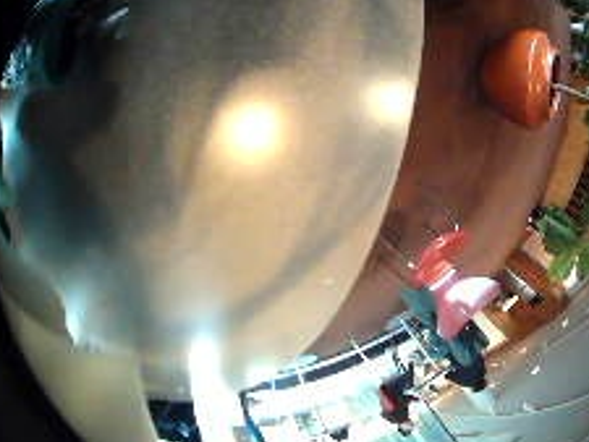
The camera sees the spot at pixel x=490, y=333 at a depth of 363 cm.
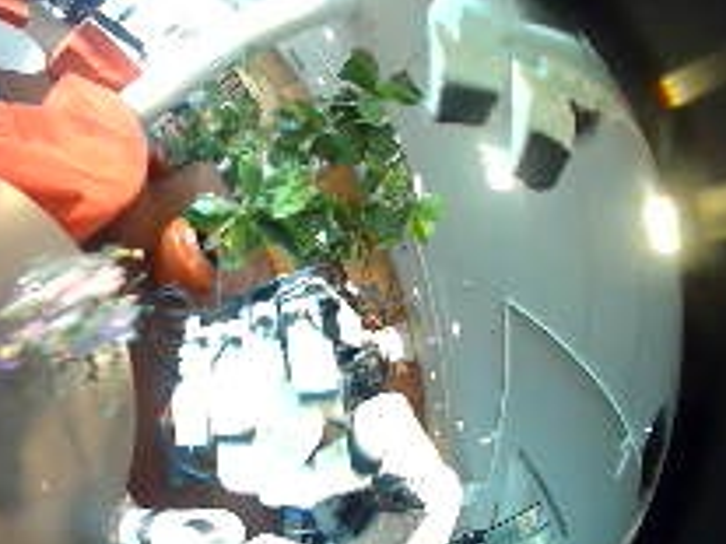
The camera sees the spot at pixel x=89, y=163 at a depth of 87 cm.
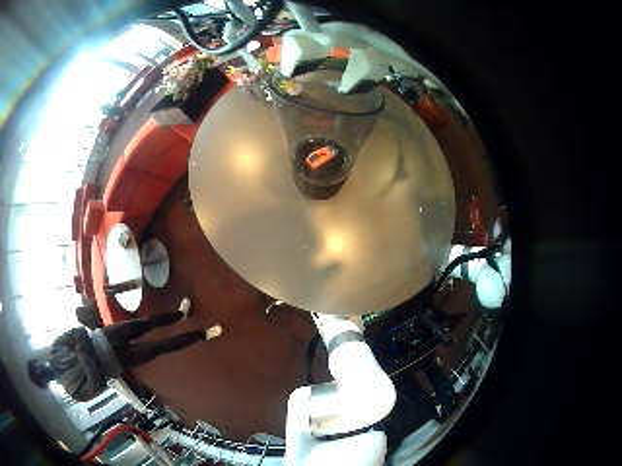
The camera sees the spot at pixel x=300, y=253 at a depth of 33 cm.
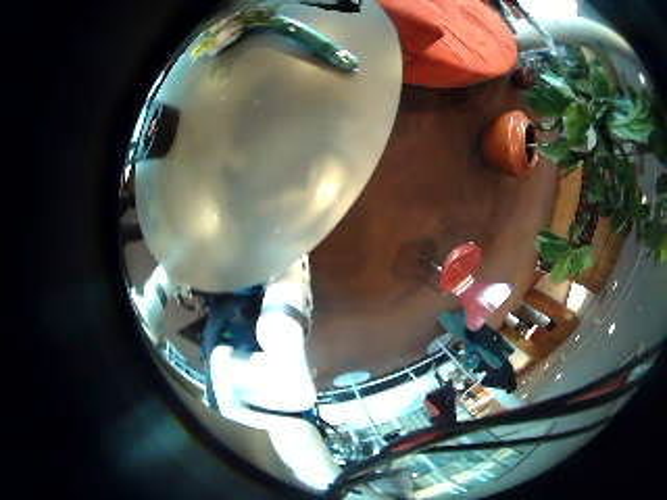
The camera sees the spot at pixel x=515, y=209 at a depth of 225 cm.
